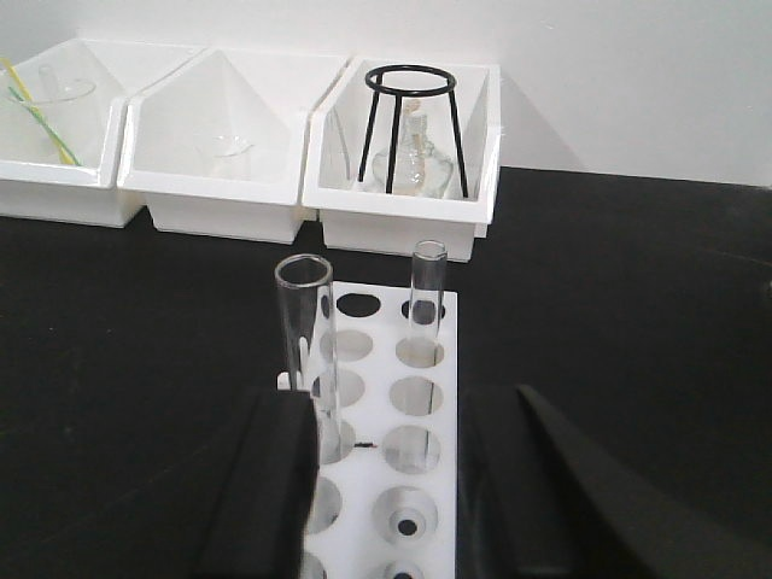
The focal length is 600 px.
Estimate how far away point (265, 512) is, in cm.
7.4
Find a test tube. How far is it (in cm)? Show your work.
Pixel: (304, 274)
Opposite edges: (285, 359), (336, 357)
Size in the image = √((336 − 285)² + (359 − 357)²) = 51 px
True size ≈ 1.7 cm
Distance from the camera = focal length × true size ÷ size in the image = 600 × 1.7 ÷ 51 = 20.0 cm
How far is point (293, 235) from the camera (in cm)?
53.0
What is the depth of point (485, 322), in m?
0.451
